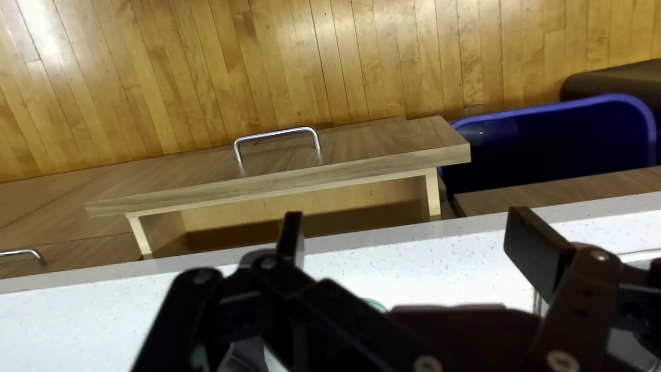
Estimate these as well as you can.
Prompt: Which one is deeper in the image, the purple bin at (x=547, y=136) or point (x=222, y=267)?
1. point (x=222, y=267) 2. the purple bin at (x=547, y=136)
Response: 2. the purple bin at (x=547, y=136)

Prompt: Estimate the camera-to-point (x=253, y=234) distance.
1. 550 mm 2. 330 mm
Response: 1. 550 mm

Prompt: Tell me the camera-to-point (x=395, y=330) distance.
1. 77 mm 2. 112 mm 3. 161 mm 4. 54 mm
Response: 1. 77 mm

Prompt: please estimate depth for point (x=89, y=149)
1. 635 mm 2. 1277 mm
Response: 2. 1277 mm

